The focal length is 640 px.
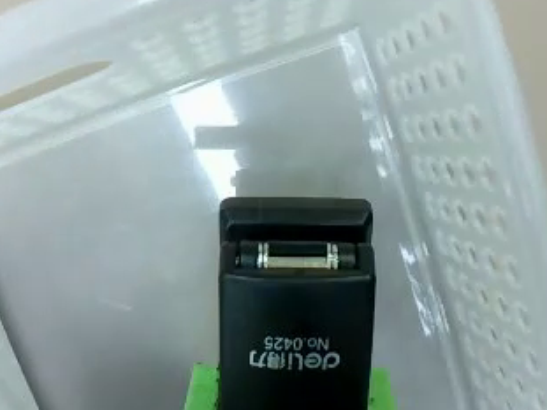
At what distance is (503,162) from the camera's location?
0.130 metres

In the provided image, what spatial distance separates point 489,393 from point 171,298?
10.3 centimetres

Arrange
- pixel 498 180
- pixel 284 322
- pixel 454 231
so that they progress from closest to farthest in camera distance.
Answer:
pixel 284 322
pixel 498 180
pixel 454 231

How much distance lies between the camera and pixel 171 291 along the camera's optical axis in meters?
0.200

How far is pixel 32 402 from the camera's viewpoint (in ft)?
0.656

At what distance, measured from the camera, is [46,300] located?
20.2cm

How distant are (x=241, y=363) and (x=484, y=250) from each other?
7.5 cm

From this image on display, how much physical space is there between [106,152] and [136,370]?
0.072 meters

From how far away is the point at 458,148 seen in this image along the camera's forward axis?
5.91 inches

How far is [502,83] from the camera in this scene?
0.120 meters

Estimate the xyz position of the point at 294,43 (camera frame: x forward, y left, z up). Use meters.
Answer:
(0.189, -0.007, 0.049)

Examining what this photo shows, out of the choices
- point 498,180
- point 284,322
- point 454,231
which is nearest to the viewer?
point 284,322

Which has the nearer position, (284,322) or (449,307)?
(284,322)

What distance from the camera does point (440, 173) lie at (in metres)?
0.166

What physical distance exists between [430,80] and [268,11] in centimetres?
4.2

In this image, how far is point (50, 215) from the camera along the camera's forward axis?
0.658ft

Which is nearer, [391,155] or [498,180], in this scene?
[498,180]

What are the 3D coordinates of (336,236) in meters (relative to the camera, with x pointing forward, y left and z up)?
(0.115, -0.011, -0.006)

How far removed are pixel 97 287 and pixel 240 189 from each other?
0.056 meters

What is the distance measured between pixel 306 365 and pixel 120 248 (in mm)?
107

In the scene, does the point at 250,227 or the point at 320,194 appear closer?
the point at 250,227

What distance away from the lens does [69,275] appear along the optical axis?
0.661 ft

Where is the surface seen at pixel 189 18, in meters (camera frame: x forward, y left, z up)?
(0.133, 0.018, 0.040)
